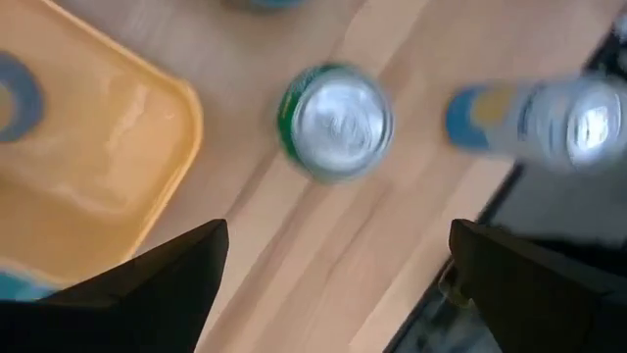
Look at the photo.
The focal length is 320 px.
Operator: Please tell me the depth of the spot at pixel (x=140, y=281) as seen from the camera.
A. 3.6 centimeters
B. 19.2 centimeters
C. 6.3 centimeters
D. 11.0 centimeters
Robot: C.
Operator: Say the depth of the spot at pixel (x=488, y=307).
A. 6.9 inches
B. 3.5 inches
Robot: B.
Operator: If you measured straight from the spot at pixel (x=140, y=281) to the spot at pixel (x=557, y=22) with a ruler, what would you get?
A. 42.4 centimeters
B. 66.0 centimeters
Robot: A.
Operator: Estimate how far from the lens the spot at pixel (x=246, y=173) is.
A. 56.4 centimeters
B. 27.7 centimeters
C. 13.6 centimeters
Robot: B.
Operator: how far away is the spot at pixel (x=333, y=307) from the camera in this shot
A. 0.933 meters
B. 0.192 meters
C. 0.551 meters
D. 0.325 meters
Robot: D.
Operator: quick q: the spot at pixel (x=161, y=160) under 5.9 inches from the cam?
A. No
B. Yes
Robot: A.
